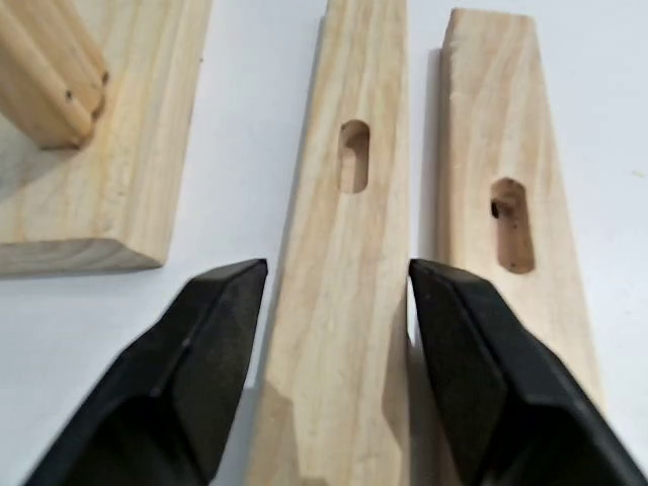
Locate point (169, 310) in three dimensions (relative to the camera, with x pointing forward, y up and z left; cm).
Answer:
(6.3, -1.1, 3.2)

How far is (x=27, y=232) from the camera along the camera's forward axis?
3.57 inches

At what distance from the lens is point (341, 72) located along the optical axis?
0.12 metres

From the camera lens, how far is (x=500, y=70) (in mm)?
123

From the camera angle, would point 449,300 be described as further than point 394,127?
No

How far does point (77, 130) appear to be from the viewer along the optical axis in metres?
0.10

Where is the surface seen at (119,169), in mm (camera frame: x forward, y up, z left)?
(98, 28, 66)

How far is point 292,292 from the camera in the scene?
95 millimetres

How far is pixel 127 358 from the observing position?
0.185ft

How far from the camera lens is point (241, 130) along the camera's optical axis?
13.4 cm

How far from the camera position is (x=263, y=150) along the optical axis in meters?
0.13

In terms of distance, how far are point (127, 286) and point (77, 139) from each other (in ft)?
0.16

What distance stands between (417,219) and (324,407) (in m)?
0.07

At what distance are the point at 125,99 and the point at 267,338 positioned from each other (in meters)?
0.10

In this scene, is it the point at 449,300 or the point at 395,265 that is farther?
the point at 395,265

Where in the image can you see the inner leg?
(349, 182)

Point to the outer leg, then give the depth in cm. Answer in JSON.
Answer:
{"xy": [506, 203], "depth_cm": 10.9}

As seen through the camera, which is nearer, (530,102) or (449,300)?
(449,300)

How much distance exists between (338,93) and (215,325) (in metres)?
0.10
